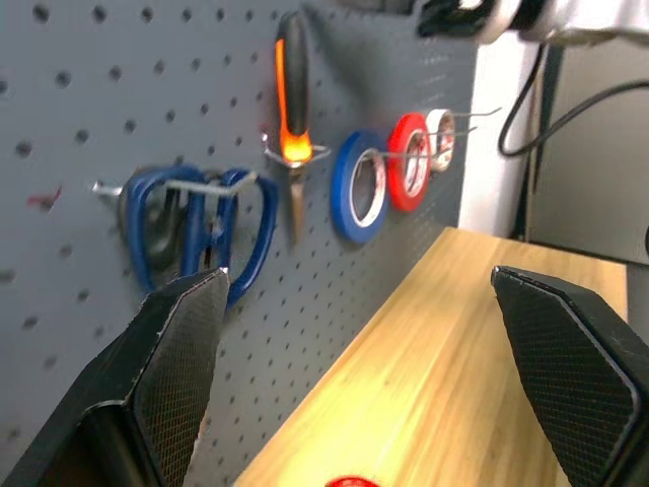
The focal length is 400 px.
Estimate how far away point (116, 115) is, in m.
0.201
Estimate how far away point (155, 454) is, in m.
0.063
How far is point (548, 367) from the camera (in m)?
0.079
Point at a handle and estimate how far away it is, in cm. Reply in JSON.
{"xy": [291, 60], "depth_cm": 26.2}
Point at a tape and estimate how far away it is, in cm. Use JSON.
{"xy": [363, 146], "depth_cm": 38.6}
